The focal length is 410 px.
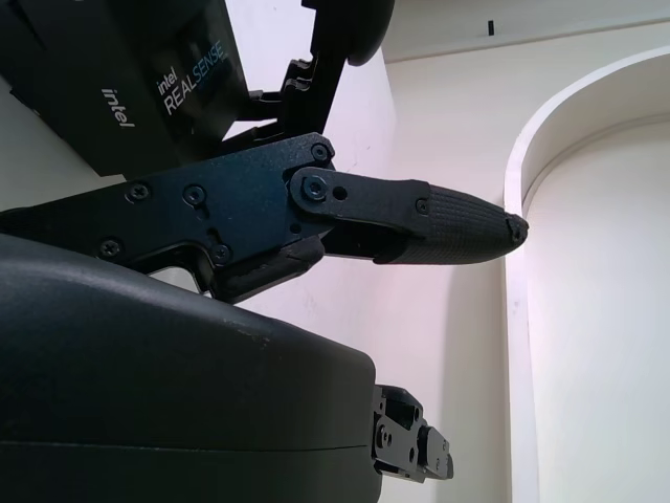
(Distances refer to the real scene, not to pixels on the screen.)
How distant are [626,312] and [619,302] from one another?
0.019 m

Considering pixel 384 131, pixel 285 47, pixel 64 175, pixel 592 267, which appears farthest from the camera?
pixel 384 131

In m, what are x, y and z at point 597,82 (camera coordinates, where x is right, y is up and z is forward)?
(0.460, 0.308, 0.738)

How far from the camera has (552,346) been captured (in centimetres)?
64.0

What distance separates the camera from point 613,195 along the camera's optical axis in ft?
2.411

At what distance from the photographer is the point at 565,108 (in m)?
0.758

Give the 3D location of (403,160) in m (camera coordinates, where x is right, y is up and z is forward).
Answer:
(0.152, 0.232, 1.042)

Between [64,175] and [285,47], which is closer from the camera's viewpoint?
[64,175]

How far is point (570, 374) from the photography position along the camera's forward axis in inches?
23.92

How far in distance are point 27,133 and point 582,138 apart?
0.905 meters

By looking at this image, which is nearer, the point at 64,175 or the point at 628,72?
the point at 64,175

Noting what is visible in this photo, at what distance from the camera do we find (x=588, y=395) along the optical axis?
0.581 meters

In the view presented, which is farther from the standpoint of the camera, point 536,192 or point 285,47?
point 536,192

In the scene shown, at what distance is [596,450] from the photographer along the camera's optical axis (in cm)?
54.3

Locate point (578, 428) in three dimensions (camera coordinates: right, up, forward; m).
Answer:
(0.326, -0.243, 0.565)

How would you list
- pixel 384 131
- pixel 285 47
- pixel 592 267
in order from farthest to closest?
1. pixel 384 131
2. pixel 592 267
3. pixel 285 47

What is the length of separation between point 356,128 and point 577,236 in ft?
1.418

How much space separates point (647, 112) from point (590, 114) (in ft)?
0.340

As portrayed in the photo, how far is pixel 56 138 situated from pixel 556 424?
65.7cm

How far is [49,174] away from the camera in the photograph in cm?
21.0

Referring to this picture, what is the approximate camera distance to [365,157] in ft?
2.597

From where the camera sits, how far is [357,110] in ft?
2.355

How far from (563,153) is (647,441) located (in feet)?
1.750
